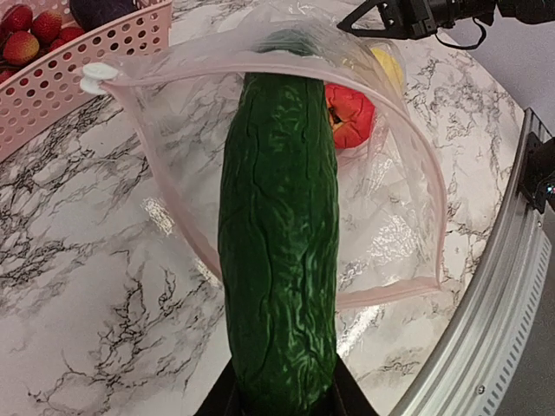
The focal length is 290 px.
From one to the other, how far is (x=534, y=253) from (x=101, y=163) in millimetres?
543

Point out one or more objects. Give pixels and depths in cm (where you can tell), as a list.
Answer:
- pink zip strip [441, 200]
- cucumber [277, 243]: 6.4 cm
- zip-top bag [394, 234]: 26.6 cm

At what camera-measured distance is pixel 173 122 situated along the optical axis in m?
0.25

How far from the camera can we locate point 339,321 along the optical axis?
225 mm

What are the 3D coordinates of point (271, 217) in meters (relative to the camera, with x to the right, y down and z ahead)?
(-0.002, 0.001, 0.066)

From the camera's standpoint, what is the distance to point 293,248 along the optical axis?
0.06m

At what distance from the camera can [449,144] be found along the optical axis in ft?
1.11

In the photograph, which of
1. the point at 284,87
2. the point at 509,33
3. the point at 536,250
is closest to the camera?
the point at 284,87

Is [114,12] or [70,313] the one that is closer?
[70,313]

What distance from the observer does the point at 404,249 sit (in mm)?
263

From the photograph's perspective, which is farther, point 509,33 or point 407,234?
point 509,33

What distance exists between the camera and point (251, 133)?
0.07 metres

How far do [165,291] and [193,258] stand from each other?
0.113 feet

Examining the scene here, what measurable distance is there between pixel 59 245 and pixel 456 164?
0.44 meters

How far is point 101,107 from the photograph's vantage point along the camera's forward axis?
0.811 feet

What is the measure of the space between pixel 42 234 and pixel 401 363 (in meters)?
0.33

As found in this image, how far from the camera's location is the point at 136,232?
8.48 inches

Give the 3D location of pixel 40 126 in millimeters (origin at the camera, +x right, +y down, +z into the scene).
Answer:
(-241, -87, 212)
